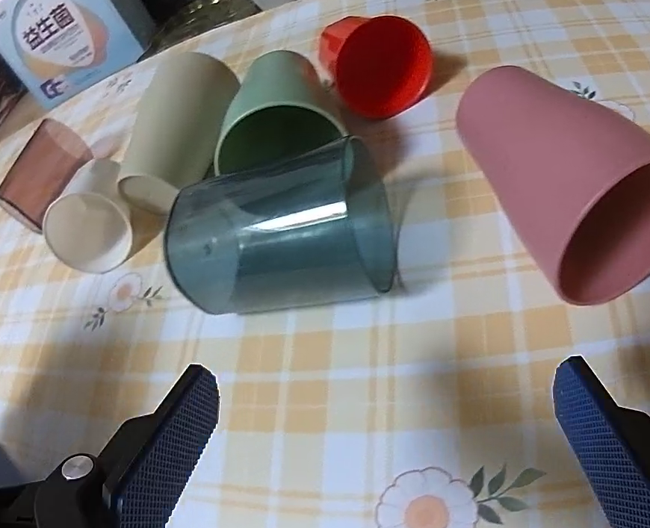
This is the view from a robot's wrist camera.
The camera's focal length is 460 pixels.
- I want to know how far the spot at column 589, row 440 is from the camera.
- 3in
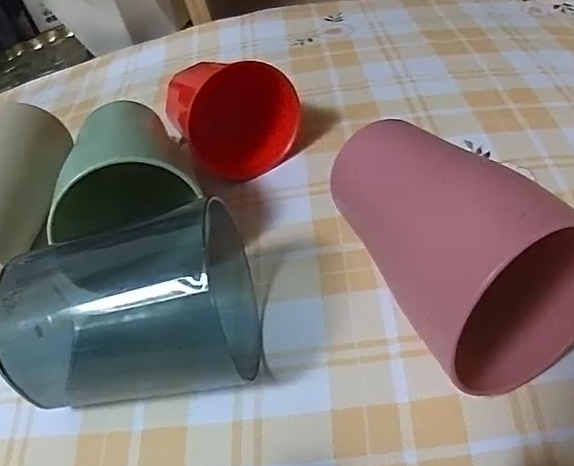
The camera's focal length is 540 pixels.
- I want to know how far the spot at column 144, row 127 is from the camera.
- 10in
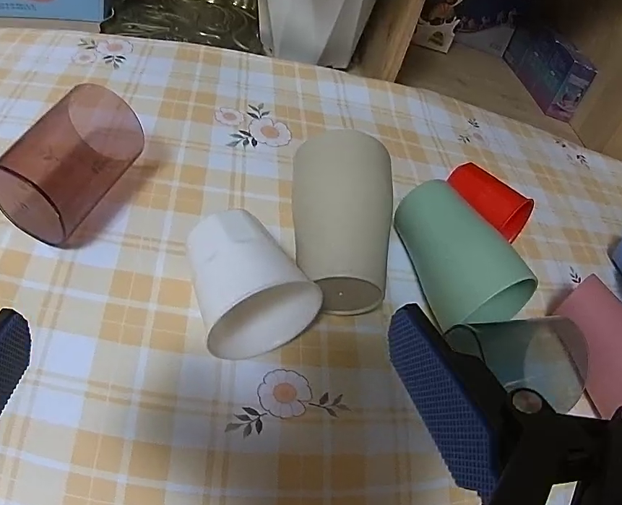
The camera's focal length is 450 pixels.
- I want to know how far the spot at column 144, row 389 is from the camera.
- 9in
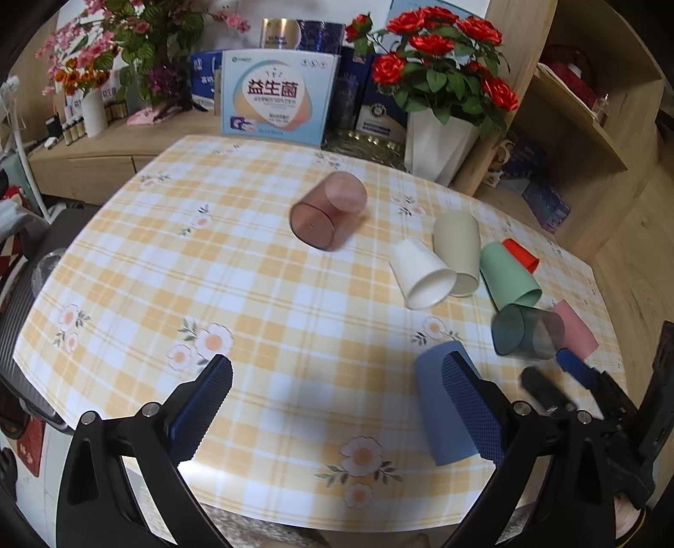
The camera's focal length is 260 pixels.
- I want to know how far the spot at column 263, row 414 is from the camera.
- 8in
